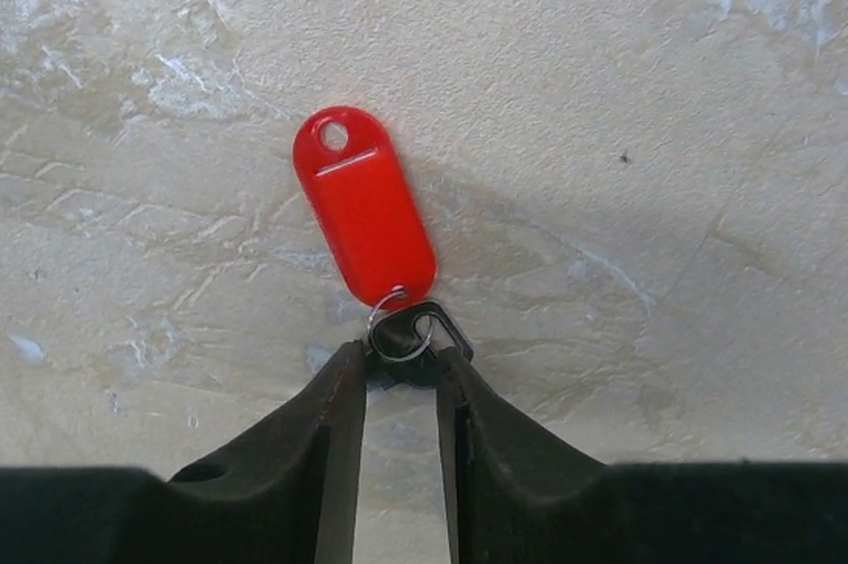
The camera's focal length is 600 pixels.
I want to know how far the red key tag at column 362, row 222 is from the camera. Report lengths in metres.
0.133

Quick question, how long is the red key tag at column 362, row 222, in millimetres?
49

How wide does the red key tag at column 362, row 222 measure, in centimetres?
2.2

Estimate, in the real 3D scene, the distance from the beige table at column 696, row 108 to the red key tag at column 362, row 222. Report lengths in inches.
3.0

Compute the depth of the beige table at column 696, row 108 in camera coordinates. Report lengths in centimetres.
12.7

